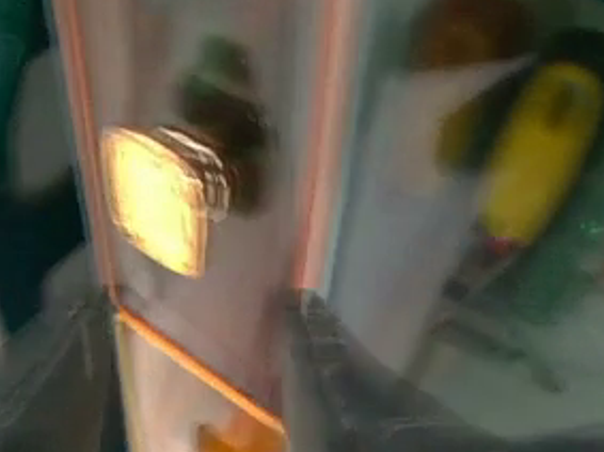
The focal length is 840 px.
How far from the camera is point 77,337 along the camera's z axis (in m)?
0.117

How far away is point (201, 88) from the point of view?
156 millimetres

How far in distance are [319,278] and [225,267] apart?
0.091 feet

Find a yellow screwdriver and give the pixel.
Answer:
(536, 148)

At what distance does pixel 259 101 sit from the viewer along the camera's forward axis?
15.0cm

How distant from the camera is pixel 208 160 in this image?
168 mm

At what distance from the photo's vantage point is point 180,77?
0.157 m

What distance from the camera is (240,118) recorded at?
156 mm

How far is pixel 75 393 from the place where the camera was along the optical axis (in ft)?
0.383

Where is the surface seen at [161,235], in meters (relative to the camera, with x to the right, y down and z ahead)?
(-0.033, 0.002, 0.193)

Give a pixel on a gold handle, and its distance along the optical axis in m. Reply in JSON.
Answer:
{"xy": [161, 201], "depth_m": 0.183}

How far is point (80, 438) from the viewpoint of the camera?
0.121 metres

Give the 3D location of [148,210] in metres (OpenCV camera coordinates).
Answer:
(-0.035, -0.004, 0.188)
